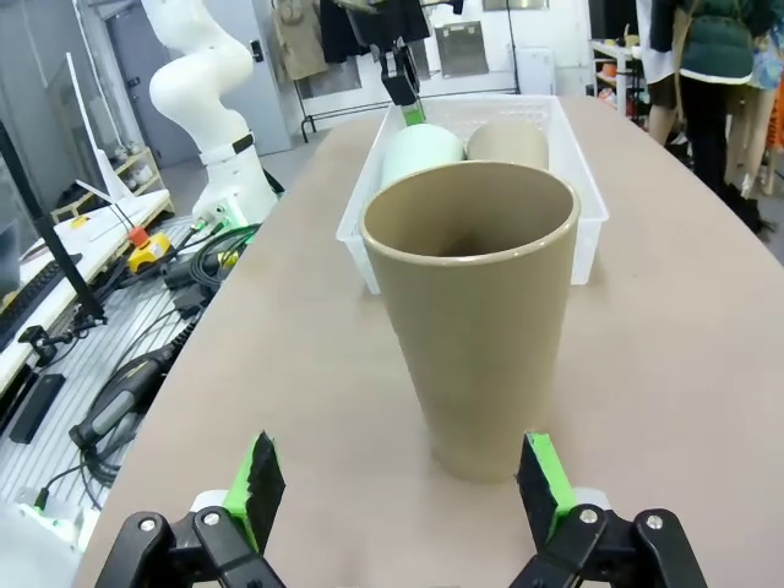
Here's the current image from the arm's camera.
Operator: Tell me the width of the tan-brown cup near x=469, y=241 in the real world. Answer in cm. Tell me briefly.
Robot: Maybe 7.0 centimeters.
Operator: Which is closer to the camera if you compare the tan-brown cup near x=469, y=241 and the basket near x=461, y=115? Tell me briefly.
Robot: The tan-brown cup, it seems.
